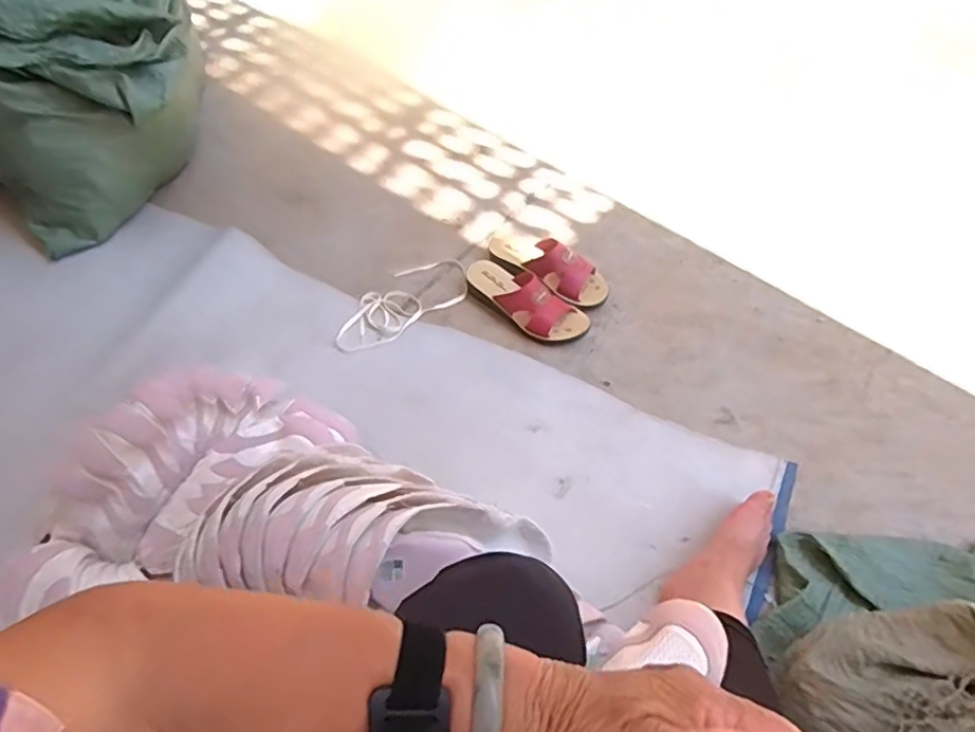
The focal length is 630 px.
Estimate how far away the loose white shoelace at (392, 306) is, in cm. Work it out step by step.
Edge pixels: (334, 341), (464, 268)
True size: about 26.0 cm
Apparent size = sqrt((464 - 334)^2 + (341 - 268)^2) = 149 px
Distance from the camera = focal length * true size / apparent size = 630 * 26.0 / 149 = 109.9 cm
